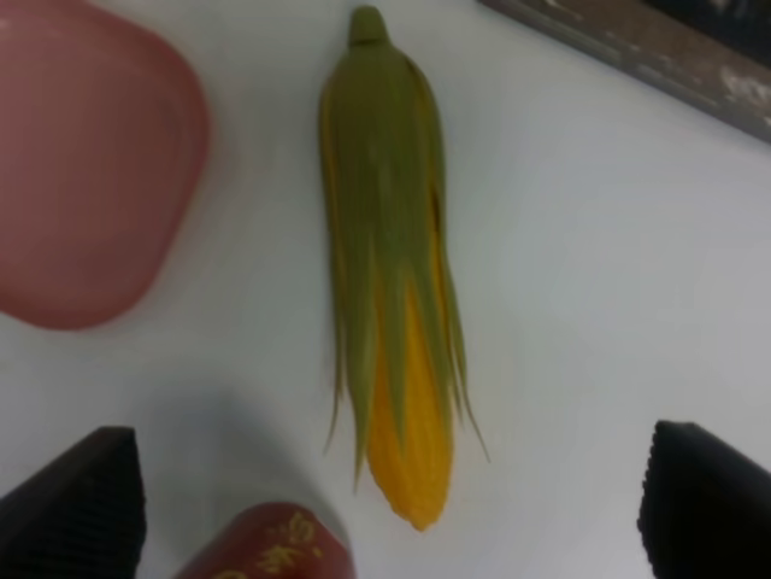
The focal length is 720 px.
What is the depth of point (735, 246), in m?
0.287
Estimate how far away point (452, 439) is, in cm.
28.8
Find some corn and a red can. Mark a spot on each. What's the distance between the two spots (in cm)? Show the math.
Corn: pixel (388, 315), depth ≈ 26.9 cm
Red can: pixel (271, 549), depth ≈ 26.9 cm
Offset across the image ≈ 9.6 cm
Depth offset = 26.9 − 26.9 = 0.0 cm
Straight-line distance = √(offset across the image² + depth offset²) = √(9.6² + 0.0²) = 9.6 cm
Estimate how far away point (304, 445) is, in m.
0.308
